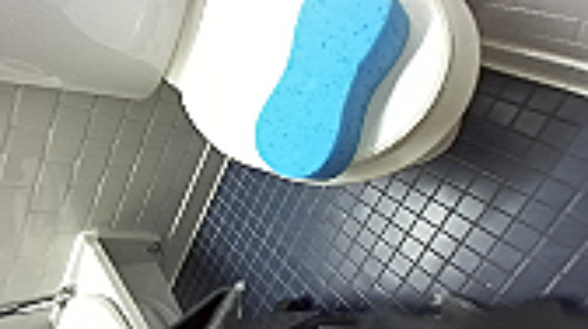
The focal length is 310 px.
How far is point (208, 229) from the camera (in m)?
1.236
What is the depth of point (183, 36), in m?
0.642
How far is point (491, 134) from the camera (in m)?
0.660
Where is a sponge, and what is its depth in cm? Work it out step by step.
Pixel: (327, 89)
Edges: (288, 68), (370, 100)
Apparent size = sqrt((370 - 288)**2 + (100 - 68)**2) = 88 px
Real size ~ 10.0 cm
Distance = focal length * real size / apparent size = 310 * 10.0 / 88 = 35.2 cm
